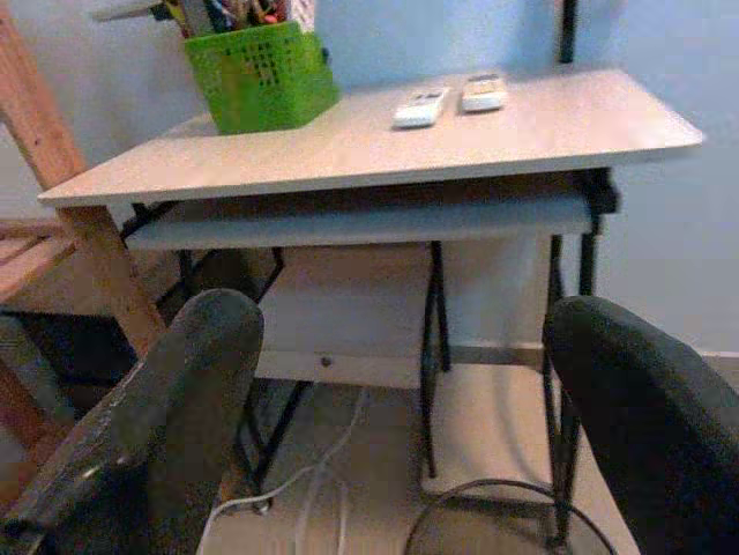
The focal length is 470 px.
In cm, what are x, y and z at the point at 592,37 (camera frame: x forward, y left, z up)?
(68.3, -32.1, 35.1)

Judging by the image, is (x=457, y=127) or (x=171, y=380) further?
(x=457, y=127)

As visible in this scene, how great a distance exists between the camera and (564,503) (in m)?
0.76

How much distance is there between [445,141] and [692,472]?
448 millimetres

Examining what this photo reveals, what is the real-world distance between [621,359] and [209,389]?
67 millimetres

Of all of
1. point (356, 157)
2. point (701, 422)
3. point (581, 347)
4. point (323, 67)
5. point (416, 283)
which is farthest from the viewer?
point (416, 283)

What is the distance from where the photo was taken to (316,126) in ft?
2.03

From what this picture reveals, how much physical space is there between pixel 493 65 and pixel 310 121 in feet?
1.01

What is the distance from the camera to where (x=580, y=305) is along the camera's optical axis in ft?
0.31

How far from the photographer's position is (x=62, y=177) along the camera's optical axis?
623 mm

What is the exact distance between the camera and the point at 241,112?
0.64 meters

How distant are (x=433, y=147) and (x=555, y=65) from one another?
0.33 meters

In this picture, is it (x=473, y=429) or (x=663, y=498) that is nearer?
(x=663, y=498)

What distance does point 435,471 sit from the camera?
898 millimetres

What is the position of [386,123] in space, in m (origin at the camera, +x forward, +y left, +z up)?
(0.575, -0.015, 0.189)

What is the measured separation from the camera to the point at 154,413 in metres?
0.06

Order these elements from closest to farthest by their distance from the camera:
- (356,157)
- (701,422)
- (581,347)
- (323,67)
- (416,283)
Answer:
(701,422)
(581,347)
(356,157)
(323,67)
(416,283)

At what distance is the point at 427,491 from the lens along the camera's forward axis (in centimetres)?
87.7

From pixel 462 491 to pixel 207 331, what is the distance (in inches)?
35.17

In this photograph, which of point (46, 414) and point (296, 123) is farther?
point (46, 414)

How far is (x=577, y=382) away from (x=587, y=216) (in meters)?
0.38

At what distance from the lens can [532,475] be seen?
34.19 inches

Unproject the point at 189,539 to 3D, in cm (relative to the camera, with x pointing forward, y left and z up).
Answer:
(7.3, 2.9, -4.1)
